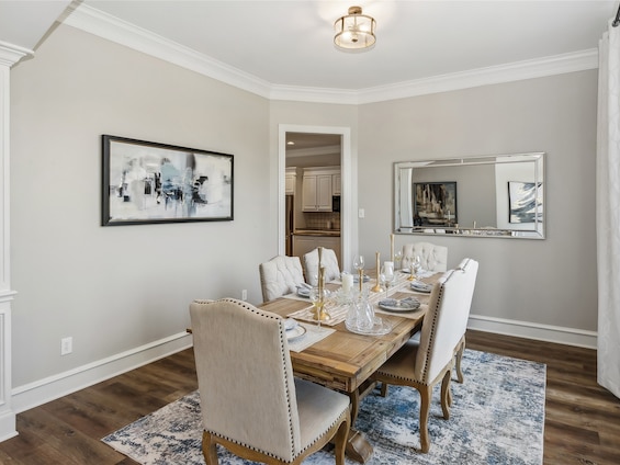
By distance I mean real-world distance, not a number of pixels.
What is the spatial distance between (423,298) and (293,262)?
41.3 inches

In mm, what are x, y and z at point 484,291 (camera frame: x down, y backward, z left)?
(635, -4256, -1883)

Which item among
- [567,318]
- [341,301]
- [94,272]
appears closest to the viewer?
[341,301]

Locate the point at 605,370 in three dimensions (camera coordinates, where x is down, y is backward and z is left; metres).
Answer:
(1.01, -2.89, -2.16)

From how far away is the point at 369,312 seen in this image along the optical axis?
2.05 m

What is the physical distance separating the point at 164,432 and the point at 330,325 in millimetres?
1202

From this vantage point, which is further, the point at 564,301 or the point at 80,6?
the point at 564,301

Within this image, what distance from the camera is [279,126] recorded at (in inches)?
186

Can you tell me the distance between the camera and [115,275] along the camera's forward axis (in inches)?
122

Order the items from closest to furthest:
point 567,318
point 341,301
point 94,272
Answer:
point 341,301
point 94,272
point 567,318

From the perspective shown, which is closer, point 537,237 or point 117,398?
point 117,398

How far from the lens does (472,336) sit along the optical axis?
4.09 meters

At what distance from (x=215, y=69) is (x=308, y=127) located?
1303 mm

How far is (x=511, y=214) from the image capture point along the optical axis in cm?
409

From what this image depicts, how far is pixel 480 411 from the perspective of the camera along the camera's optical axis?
255cm

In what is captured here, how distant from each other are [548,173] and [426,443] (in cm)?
304

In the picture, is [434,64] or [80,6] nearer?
[80,6]

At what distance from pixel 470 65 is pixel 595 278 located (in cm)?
241

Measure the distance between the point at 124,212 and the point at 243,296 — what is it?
1712 mm

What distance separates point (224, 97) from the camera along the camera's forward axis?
161 inches

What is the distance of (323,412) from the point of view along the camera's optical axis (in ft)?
5.57

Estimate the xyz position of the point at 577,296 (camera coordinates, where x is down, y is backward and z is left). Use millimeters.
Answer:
(623, -3833, -2596)

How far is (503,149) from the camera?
4.13m
